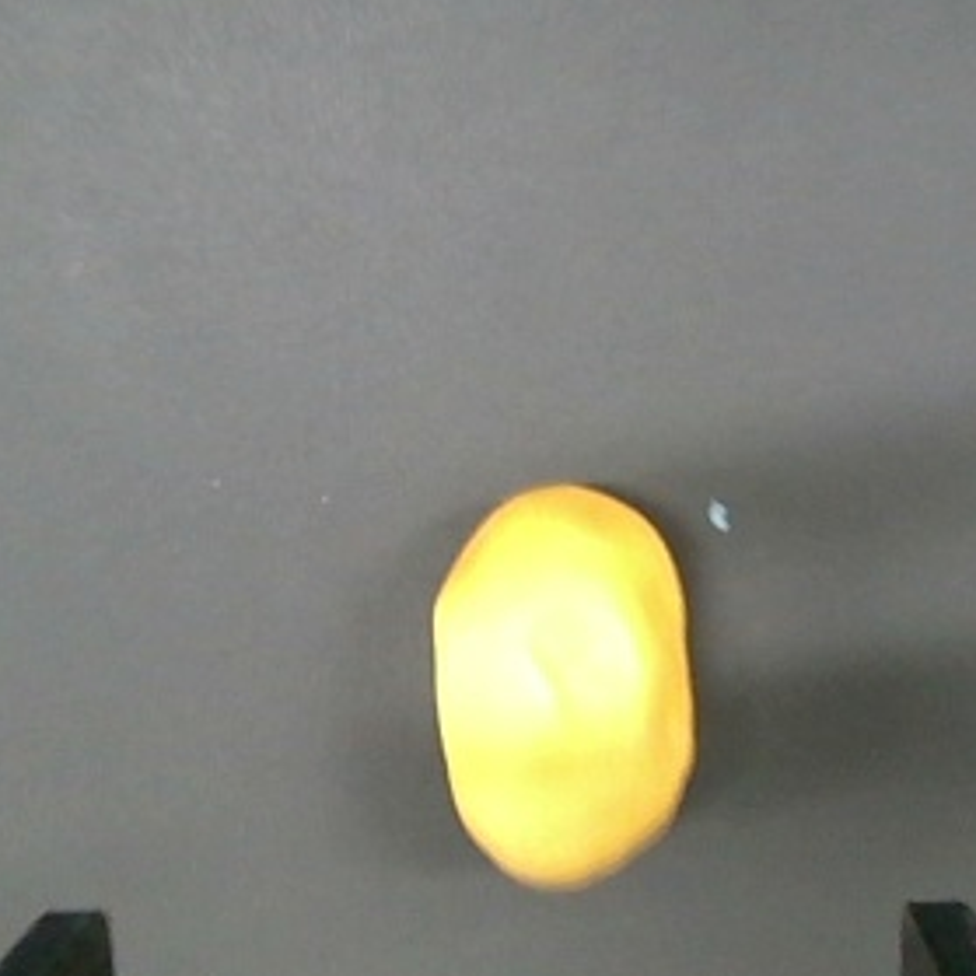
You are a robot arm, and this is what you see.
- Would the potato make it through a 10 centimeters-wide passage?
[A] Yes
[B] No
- A
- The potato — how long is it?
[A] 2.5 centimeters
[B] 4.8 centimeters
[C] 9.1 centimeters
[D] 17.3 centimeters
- C
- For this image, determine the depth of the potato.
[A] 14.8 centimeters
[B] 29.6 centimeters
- B
